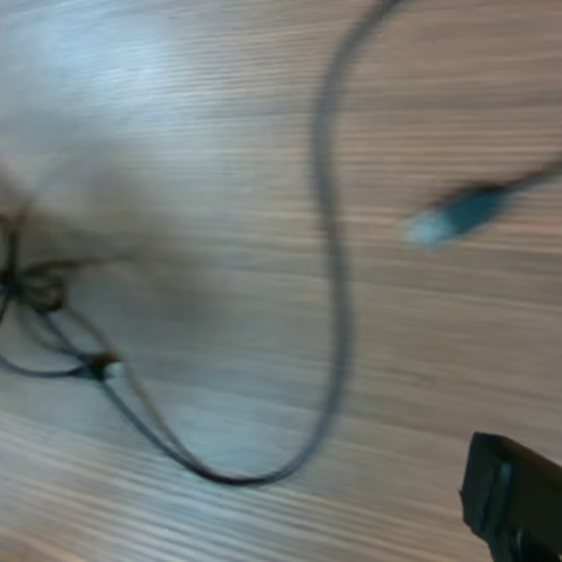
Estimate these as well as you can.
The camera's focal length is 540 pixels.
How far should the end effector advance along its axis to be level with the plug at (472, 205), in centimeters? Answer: 12.0 cm.
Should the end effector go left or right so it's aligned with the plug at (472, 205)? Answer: Right.
